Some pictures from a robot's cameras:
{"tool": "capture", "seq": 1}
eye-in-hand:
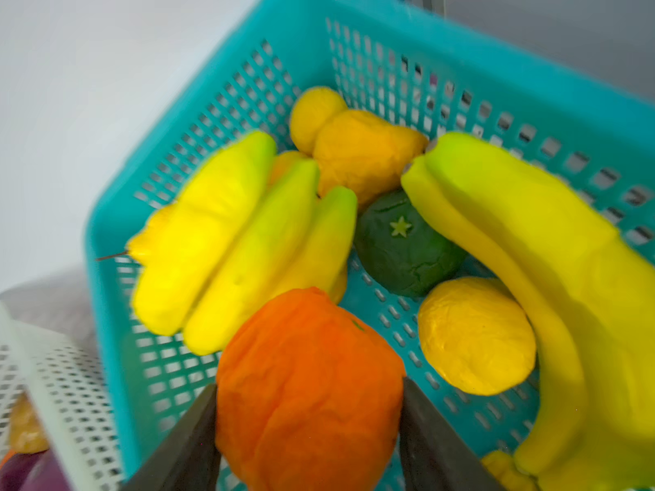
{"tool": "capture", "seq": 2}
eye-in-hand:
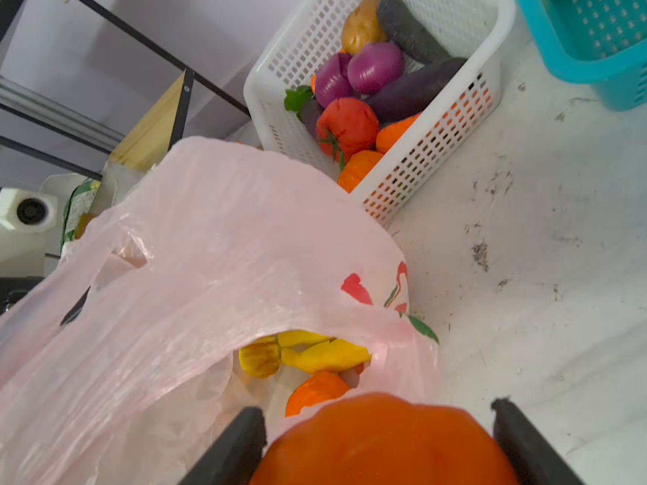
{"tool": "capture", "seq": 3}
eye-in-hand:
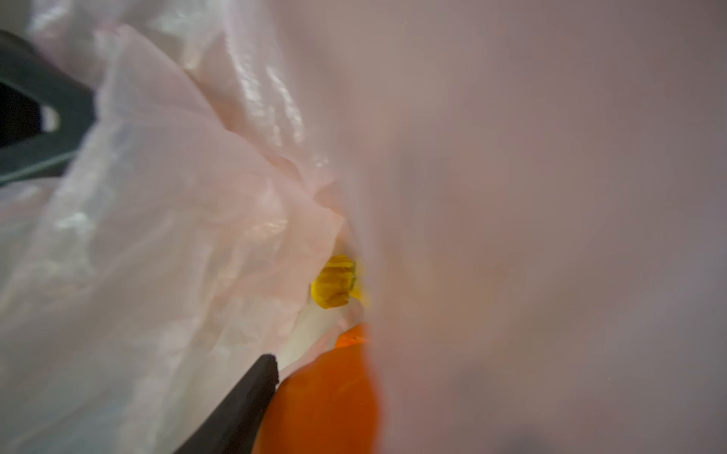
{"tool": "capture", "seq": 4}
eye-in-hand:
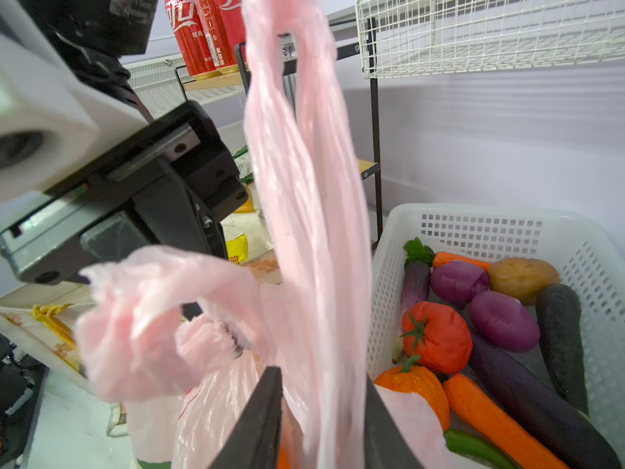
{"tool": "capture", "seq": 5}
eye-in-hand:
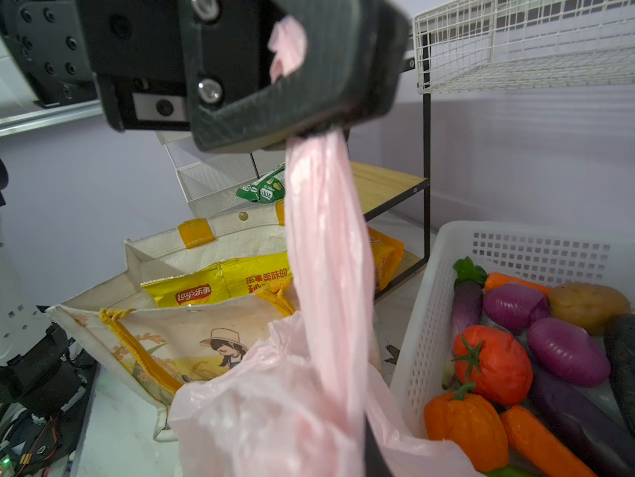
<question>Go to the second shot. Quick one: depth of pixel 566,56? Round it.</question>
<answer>8 in</answer>
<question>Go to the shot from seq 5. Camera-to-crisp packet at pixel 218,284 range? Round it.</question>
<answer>13 in</answer>
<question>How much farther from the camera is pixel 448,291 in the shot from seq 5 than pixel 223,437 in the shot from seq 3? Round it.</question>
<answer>14 in</answer>
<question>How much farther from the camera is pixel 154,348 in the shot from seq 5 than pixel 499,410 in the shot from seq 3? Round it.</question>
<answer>6 in</answer>
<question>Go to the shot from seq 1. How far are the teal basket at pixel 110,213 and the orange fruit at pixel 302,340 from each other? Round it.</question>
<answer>9 in</answer>
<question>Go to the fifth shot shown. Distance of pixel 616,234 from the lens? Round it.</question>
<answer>13 in</answer>
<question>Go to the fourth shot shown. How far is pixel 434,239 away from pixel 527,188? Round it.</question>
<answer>6 in</answer>
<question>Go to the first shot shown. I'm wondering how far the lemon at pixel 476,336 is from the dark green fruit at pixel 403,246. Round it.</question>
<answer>2 in</answer>
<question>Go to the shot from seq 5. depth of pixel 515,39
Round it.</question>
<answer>14 in</answer>
